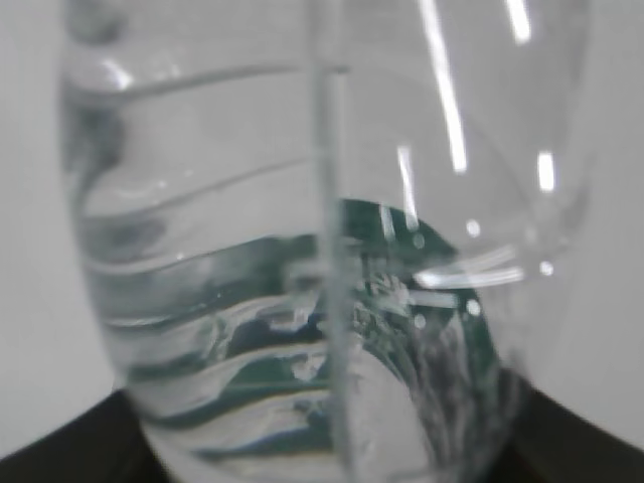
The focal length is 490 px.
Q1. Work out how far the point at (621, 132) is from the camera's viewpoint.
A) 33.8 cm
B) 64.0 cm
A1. A

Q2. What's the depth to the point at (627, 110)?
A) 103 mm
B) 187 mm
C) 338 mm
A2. C

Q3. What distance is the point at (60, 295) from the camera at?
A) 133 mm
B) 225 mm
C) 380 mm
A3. C

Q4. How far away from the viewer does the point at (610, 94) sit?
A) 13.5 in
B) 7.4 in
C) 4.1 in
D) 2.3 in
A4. A

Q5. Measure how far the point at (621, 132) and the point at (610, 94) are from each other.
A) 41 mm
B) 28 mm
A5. B

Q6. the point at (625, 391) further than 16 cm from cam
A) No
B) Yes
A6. B

